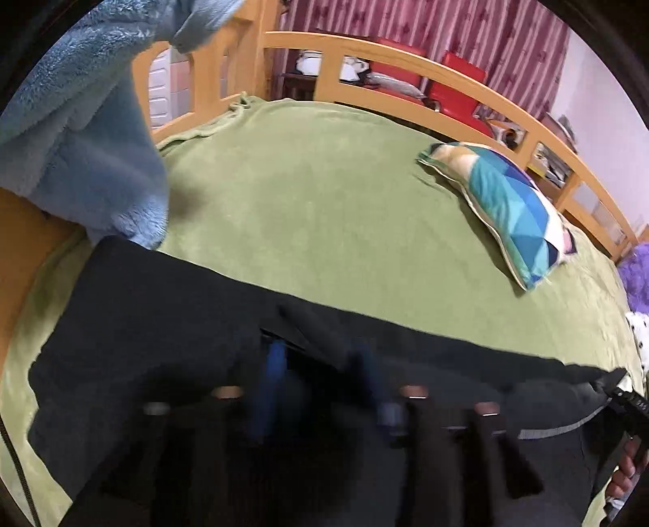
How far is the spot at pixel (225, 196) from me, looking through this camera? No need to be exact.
308 millimeters.
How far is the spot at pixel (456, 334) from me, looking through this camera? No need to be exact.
233 millimeters.
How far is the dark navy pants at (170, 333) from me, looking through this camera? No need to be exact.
166 millimeters.
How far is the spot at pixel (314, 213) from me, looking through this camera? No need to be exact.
311 millimeters.
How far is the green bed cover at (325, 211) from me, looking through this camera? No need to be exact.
316 millimeters.
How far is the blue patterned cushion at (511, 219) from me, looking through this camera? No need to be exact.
297 millimeters.
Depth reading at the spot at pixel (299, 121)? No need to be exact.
502 millimeters.
